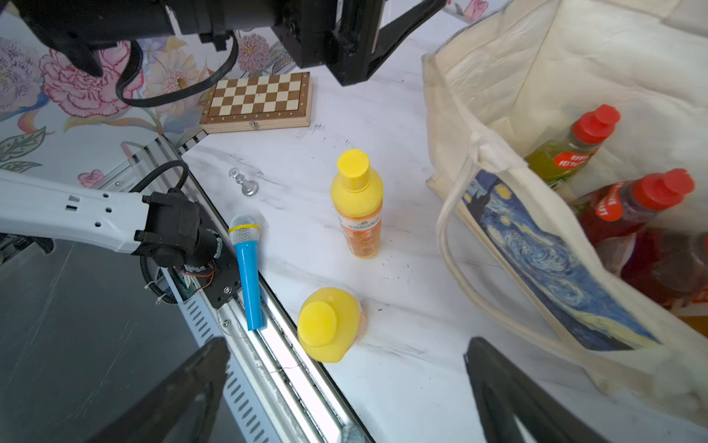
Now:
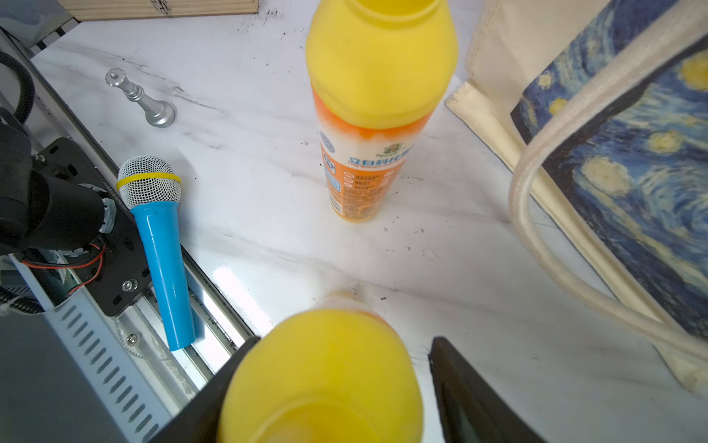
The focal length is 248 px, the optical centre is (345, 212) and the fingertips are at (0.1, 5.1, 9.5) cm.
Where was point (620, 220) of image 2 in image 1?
[513, 261]
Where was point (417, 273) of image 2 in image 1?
[403, 294]
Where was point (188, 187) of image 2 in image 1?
[262, 232]
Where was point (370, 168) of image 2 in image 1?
[357, 229]
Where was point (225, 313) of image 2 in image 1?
[280, 312]
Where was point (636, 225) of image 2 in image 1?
[518, 264]
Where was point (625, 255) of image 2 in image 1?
[529, 285]
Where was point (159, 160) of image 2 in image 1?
[251, 217]
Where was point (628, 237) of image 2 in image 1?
[521, 272]
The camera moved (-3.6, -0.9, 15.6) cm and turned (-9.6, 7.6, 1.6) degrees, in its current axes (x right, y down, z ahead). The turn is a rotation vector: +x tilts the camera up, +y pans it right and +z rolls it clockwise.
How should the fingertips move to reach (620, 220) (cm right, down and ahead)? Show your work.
Match in image 1: (513, 261)
Lens distortion: small
Corrected for the turn = (513, 261) rotated by (9.6, -7.6, -1.6) degrees = (467, 213)
Disparity in x = 467 - 620 = -153 px
Pixels from centre = 467 - 345 = 122 px
Depth = (focal length * move right - pixels from centre * move ahead) / disparity = (248 * (-3.6) - 122 * 15.6) / (-153) = (-892.8 - 1903.2) / (-153) = -2796 / (-153) = 18.3 cm
Right of the camera = (x - centre x) * depth / focal length = (620 - 345) * 18.3 / 248 = 20.3 cm
Down from the camera = (y - centre y) * depth / focal length = (220 - 212) * 18.3 / 248 = 0.6 cm
Offset = (right, down, depth) - fingertips = (20.3, 0.6, 18.3) - (0.1, 5.1, 9.5) = (20.2, -4.5, 8.8) cm
Between the fingers? no
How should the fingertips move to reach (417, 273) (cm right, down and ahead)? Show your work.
Match in image 1: (403, 294)
Lens distortion: small
Corrected for the turn = (403, 294) rotated by (9.6, -7.6, -1.6) degrees = (369, 248)
Disparity in x = 369 - 417 = -48 px
Pixels from centre = 369 - 345 = 24 px
Depth = (focal length * move right - pixels from centre * move ahead) / disparity = (248 * (-3.6) - 24 * 15.6) / (-48) = (-892.8 - 374.4) / (-48) = -1267.2 / (-48) = 26.4 cm
Right of the camera: about 7.7 cm
Down from the camera: about 6.0 cm
Offset = (right, down, depth) - fingertips = (7.7, 6.0, 26.4) - (0.1, 5.1, 9.5) = (7.6, 0.9, 16.9) cm
Between the fingers? no
